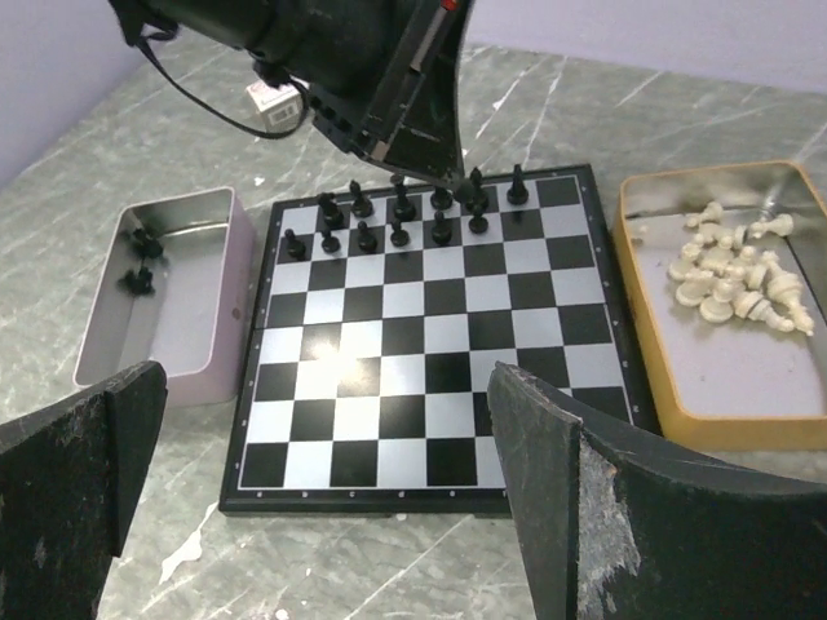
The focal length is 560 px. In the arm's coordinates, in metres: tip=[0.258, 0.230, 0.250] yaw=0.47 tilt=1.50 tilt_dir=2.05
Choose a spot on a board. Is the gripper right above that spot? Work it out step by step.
Board: at (388, 326)
Where the gripper would land: (428, 565)
Offset right in the image ≈ -0.015 m
Offset up in the image ≈ 0.166 m
Image right, in the arm's axes = (cos(yaw), sin(yaw)) = (cos(0.47), sin(0.47)) = (0.892, 0.453)
Image up, in the arm's axes = (-sin(yaw), cos(yaw)) = (-0.453, 0.892)
Move = offset right × image right + offset up × image up = -0.015 × (0.892, 0.453) + 0.166 × (-0.453, 0.892) = (-0.089, 0.141) m
Goal = tip + move = (0.258, 0.230) + (-0.089, 0.141) = (0.169, 0.371) m
Distance to move = √((-0.089)² + 0.141²) = 0.167 m
Lined up (within 0.02 m)? 0.167 ≥ 0.02, so no
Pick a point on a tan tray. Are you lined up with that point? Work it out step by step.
Tan tray: at (757, 388)
Where the gripper would land: (428, 565)
Offset right in the image ≈ 0.217 m
Offset up in the image ≈ 0.093 m
Image right, in the arm's axes = (cos(yaw), sin(yaw)) = (cos(0.47), sin(0.47)) = (0.892, 0.453)
Image up, in the arm's axes = (-sin(yaw), cos(yaw)) = (-0.453, 0.892)
Move = offset right × image right + offset up × image up = 0.217 × (0.892, 0.453) + 0.093 × (-0.453, 0.892) = (0.151, 0.181) m
Goal = tip + move = (0.258, 0.230) + (0.151, 0.181) = (0.409, 0.411) m
Distance to move = √(0.151² + 0.181²) = 0.236 m
Lined up (within 0.02 m)? 0.236 ≥ 0.02, so no
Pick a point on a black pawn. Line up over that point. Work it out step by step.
Black pawn: at (517, 193)
Where the gripper would land: (428, 565)
Offset right in the image ≈ 0.098 m
Offset up in the image ≈ 0.271 m
Image right, in the arm's axes = (cos(yaw), sin(yaw)) = (cos(0.47), sin(0.47)) = (0.892, 0.453)
Image up, in the arm's axes = (-sin(yaw), cos(yaw)) = (-0.453, 0.892)
Move = offset right × image right + offset up × image up = 0.098 × (0.892, 0.453) + 0.271 × (-0.453, 0.892) = (-0.035, 0.286) m
Goal = tip + move = (0.258, 0.230) + (-0.035, 0.286) = (0.223, 0.516) m
Distance to move = √((-0.035)² + 0.286²) = 0.288 m
Lined up before the move (within 0.02 m)? 0.288 ≥ 0.02, so no
